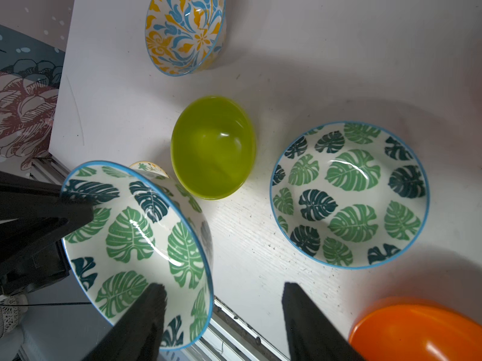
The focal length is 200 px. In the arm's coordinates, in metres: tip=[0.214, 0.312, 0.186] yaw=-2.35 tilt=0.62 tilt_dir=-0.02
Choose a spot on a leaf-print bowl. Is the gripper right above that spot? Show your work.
Leaf-print bowl: at (349, 184)
Going straight down, the gripper lands at: (285, 219)
Error right in the picture: about 0.064 m
Error up in the picture: about 0.043 m
Picture right, in the arm's axes = (cos(yaw), sin(yaw)) = (cos(-2.35), sin(-2.35)) = (-0.703, -0.711)
Picture up, in the arm's axes = (-sin(yaw), cos(yaw)) = (0.711, -0.703)
Move = error right * picture right + error up * picture up = 0.064 * (-0.703, -0.711) + 0.043 * (0.711, -0.703) = (-0.014, -0.076) m
Goal = tip + move = (0.214, 0.312) + (-0.014, -0.076) = (0.200, 0.236) m
Length of the move = sqrt((-0.014)^2 + (-0.076)^2) = 0.077 m
Lined up (within 0.02 m)? 0.077 >= 0.02, so no
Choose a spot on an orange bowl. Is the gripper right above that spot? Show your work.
Orange bowl: at (405, 328)
Going straight down, the gripper lands at: (285, 219)
Error right in the picture: about 0.113 m
Error up in the picture: about -0.083 m
Picture right, in the arm's axes = (cos(yaw), sin(yaw)) = (cos(-2.35), sin(-2.35)) = (-0.703, -0.711)
Picture up, in the arm's axes = (-sin(yaw), cos(yaw)) = (0.711, -0.703)
Move = error right * picture right + error up * picture up = 0.113 * (-0.703, -0.711) + (-0.083) * (0.711, -0.703) = (-0.138, -0.022) m
Goal = tip + move = (0.214, 0.312) + (-0.138, -0.022) = (0.076, 0.290) m
Length of the move = sqrt((-0.138)^2 + (-0.022)^2) = 0.140 m
Lined up (within 0.02 m)? 0.140 >= 0.02, so no
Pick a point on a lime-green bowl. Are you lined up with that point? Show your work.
Lime-green bowl: at (213, 152)
Going straight down, the gripper lands at: (285, 219)
Error right in the picture: about -0.090 m
Error up in the picture: about 0.078 m
Picture right, in the arm's axes = (cos(yaw), sin(yaw)) = (cos(-2.35), sin(-2.35)) = (-0.703, -0.711)
Picture up, in the arm's axes = (-sin(yaw), cos(yaw)) = (0.711, -0.703)
Move = error right * picture right + error up * picture up = -0.090 * (-0.703, -0.711) + 0.078 * (0.711, -0.703) = (0.119, 0.009) m
Goal = tip + move = (0.214, 0.312) + (0.119, 0.009) = (0.333, 0.321) m
Length of the move = sqrt(0.119^2 + 0.009^2) = 0.119 m
Lined up (within 0.02 m)? 0.119 >= 0.02, so no
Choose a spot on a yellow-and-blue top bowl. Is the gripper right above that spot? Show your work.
Yellow-and-blue top bowl: at (184, 25)
Going straight down, the gripper lands at: (285, 219)
Error right in the picture: about -0.139 m
Error up in the picture: about 0.249 m
Picture right, in the arm's axes = (cos(yaw), sin(yaw)) = (cos(-2.35), sin(-2.35)) = (-0.703, -0.711)
Picture up, in the arm's axes = (-sin(yaw), cos(yaw)) = (0.711, -0.703)
Move = error right * picture right + error up * picture up = -0.139 * (-0.703, -0.711) + 0.249 * (0.711, -0.703) = (0.275, -0.076) m
Goal = tip + move = (0.214, 0.312) + (0.275, -0.076) = (0.489, 0.236) m
Length of the move = sqrt(0.275^2 + (-0.076)^2) = 0.285 m
Lined up (within 0.02 m)? 0.285 >= 0.02, so no
